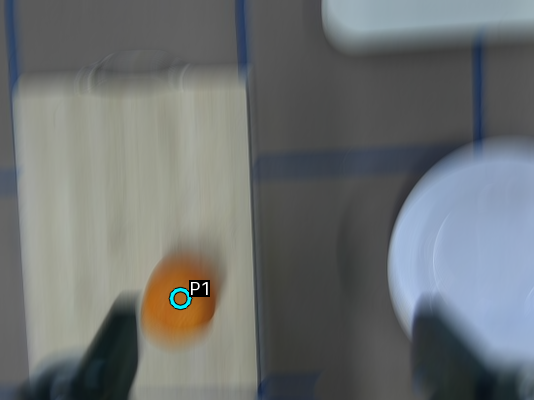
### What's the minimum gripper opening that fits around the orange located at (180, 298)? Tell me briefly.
The orange located at (180, 298) measures 6.8 centimetres across.

